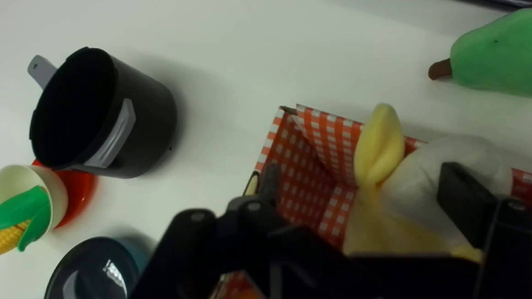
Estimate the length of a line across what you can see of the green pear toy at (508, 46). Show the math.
True span ~ 5.8 cm
Edge pixels: (504, 93), (511, 12)
Apparent span = sqrt((511 - 504)**2 + (93 - 12)**2) = 81 px
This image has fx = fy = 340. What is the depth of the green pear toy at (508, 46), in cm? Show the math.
Depth = focal length * true span / apparent span = 340 * 5.8 / 81 = 24.3 cm
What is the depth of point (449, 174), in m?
0.15
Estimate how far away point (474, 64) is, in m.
0.26
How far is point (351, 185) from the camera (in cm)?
28.6
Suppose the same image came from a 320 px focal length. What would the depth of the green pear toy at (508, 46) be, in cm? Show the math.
Depth = focal length * true span / apparent span = 320 * 5.8 / 81 = 22.9 cm
